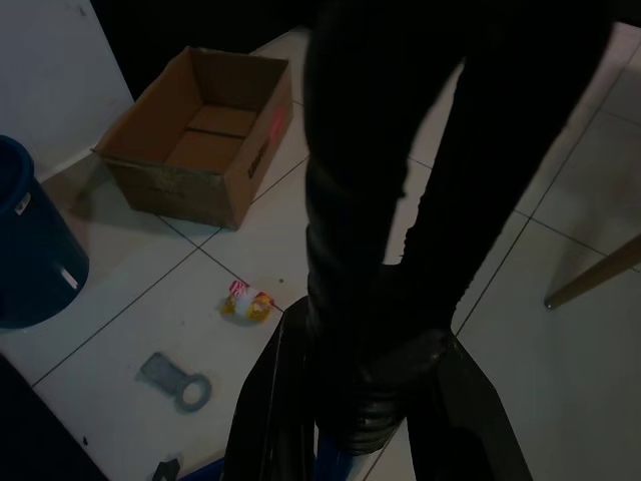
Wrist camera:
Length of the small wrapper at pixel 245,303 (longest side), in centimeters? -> 8.8 cm.
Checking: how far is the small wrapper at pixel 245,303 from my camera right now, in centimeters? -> 79.3 cm.
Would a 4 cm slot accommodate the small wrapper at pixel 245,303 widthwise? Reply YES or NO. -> NO.
